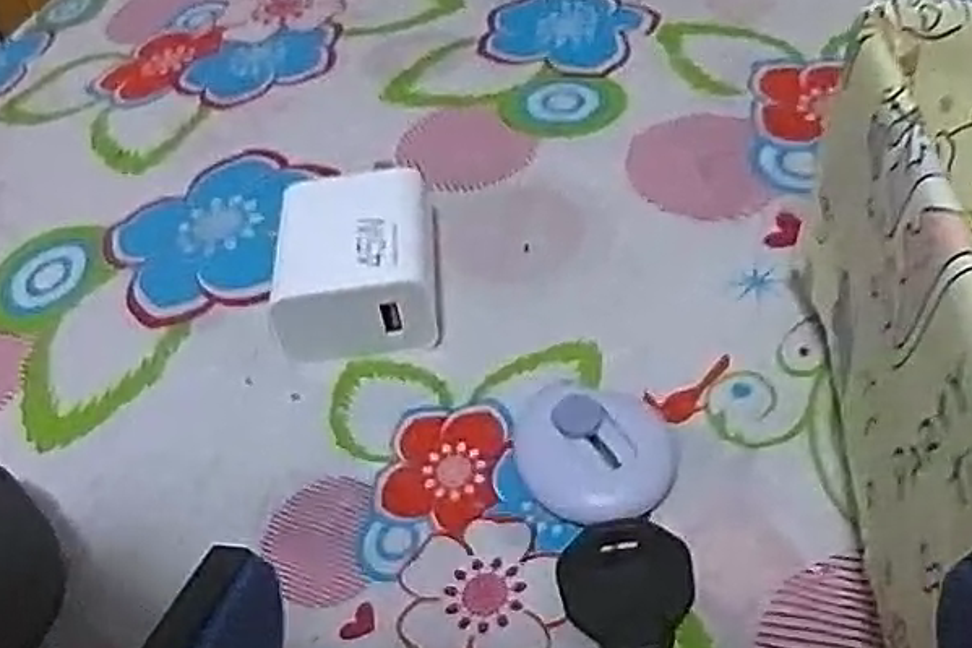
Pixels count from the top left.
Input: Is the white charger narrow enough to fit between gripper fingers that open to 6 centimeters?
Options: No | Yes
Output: Yes
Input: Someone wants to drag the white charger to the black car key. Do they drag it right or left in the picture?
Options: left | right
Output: right
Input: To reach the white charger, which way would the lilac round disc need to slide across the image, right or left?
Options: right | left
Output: left
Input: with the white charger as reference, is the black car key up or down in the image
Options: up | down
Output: down
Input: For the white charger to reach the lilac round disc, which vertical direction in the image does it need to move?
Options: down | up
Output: down
